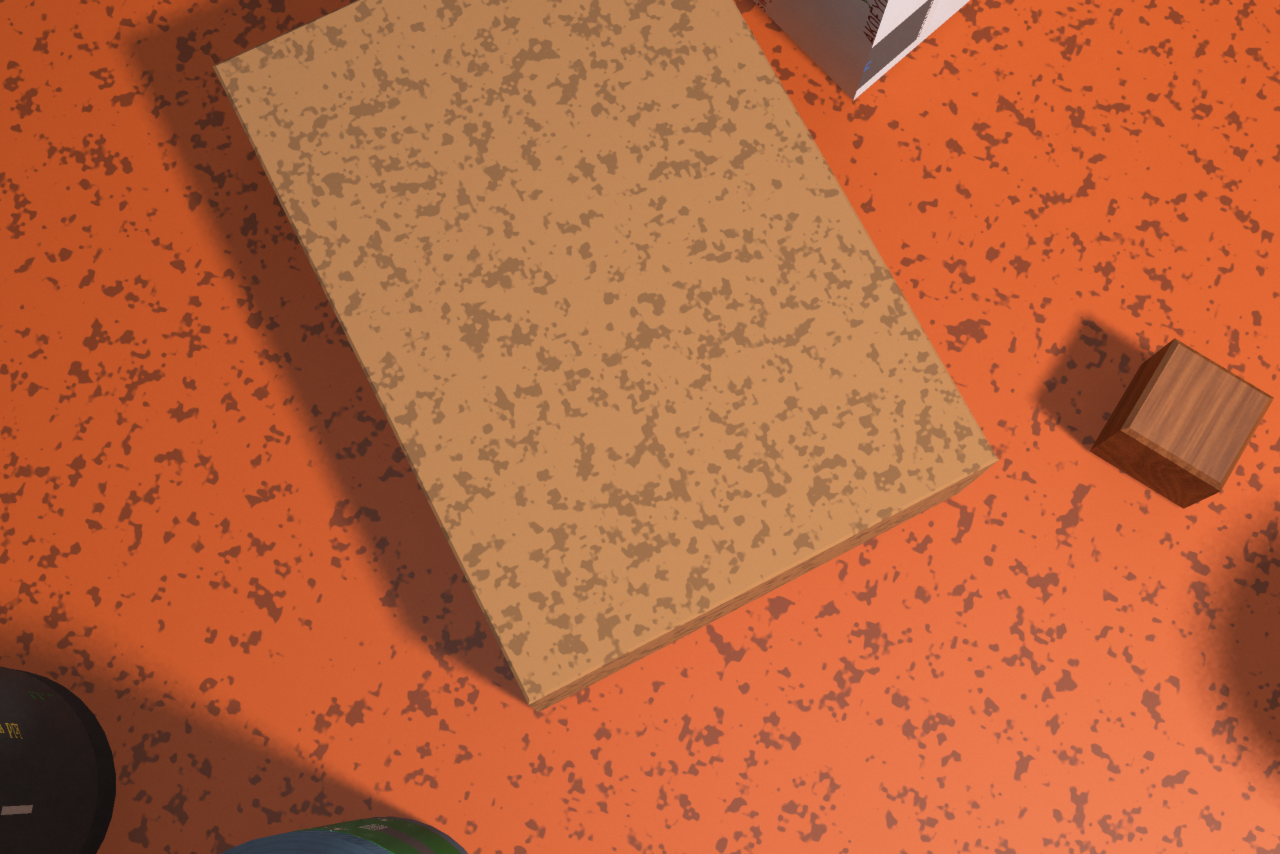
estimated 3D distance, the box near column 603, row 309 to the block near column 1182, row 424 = 156 mm
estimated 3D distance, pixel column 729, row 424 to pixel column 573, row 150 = 83 mm
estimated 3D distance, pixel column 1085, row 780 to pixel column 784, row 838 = 83 mm
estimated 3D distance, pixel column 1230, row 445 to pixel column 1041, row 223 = 87 mm
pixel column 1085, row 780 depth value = 416 mm
